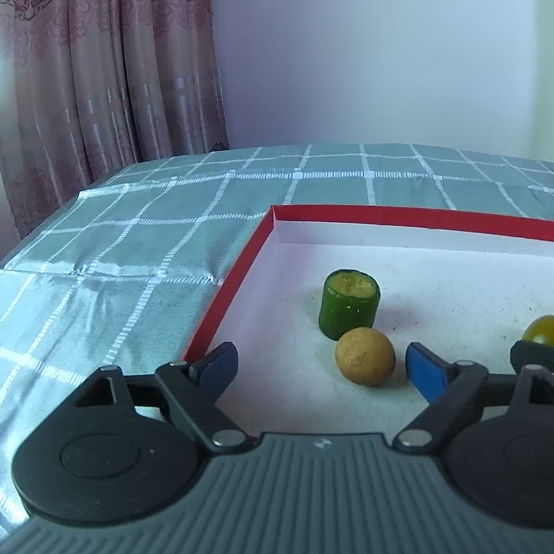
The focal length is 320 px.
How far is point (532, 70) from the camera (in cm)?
67.3
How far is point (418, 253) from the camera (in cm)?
24.3
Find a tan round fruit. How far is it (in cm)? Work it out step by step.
Location: (365, 354)
Opposite edges: (342, 374), (387, 338)
Apparent size = √((387 − 342)² + (374 − 338)²) = 58 px
Physical size ≈ 2.7 cm
Distance = focal length × physical size ÷ apparent size = 320 × 2.7 ÷ 58 = 14.9 cm
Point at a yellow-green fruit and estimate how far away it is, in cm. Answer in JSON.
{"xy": [548, 330], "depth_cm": 13.8}
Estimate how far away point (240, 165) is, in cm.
44.7
